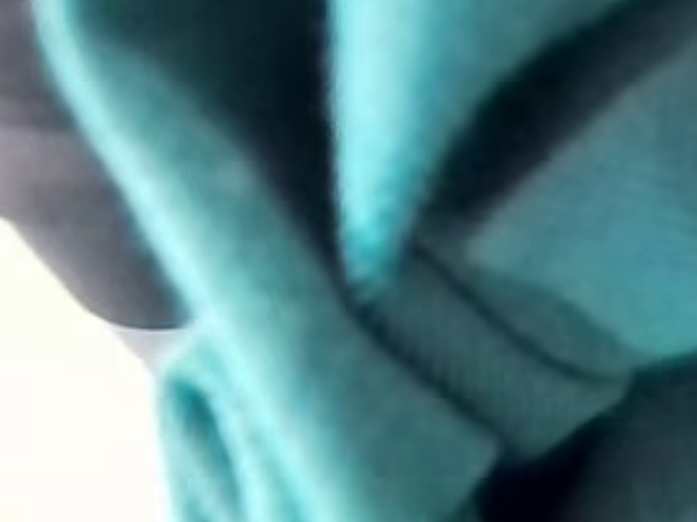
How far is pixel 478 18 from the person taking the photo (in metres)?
0.041

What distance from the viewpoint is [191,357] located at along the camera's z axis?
67 mm

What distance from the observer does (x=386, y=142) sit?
0.145ft

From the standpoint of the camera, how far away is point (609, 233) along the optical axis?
0.044 metres

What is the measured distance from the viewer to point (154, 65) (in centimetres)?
4.9
